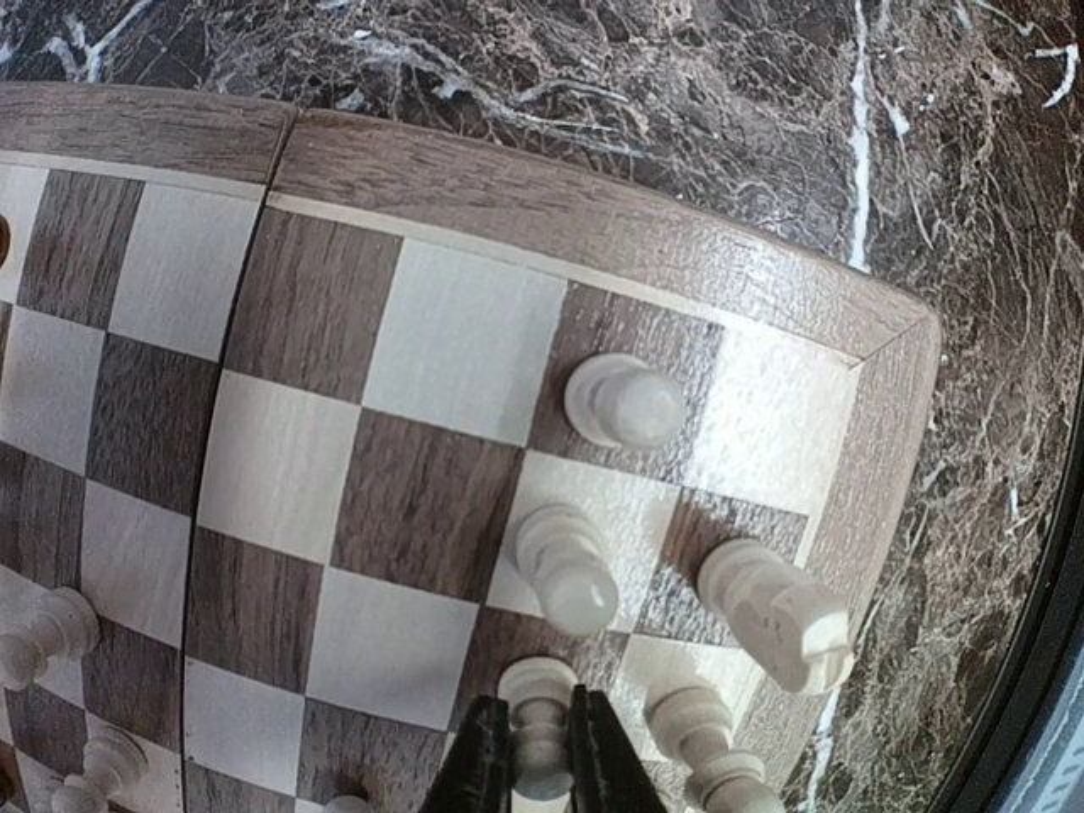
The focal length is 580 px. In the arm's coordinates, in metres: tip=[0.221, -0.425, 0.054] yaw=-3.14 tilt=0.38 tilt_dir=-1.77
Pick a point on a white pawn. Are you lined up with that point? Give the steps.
White pawn: at (559, 542)
Going straight down, the gripper lands at: (537, 691)
Gap right in the image ~ 0.003 m
Gap up in the image ~ 0.033 m
Image right, in the arm's axes = (cos(yaw), sin(yaw)) = (cos(-3.14), sin(-3.14)) = (-1.000, -0.002)
Image up, in the arm's axes = (-sin(yaw), cos(yaw)) = (0.002, -1.000)
Move = gap right * image right + gap up * image up = 0.003 * (-1.000, -0.002) + 0.033 * (0.002, -1.000) = (-0.003, -0.033) m
Goal = tip + move = (0.221, -0.425) + (-0.003, -0.033) = (0.218, -0.458) m
Length of the move = sqrt((-0.003)**2 + (-0.033)**2) = 0.033 m
Lined up (within 0.02 m)? 0.033 >= 0.02, so no
